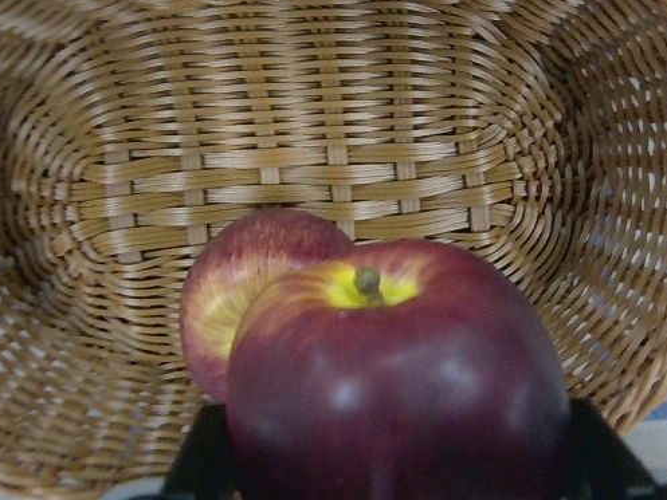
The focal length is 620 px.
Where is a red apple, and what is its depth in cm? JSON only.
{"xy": [395, 380], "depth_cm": 12.6}
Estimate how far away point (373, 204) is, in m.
0.287
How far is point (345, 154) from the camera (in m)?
0.282
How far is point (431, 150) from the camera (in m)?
0.284
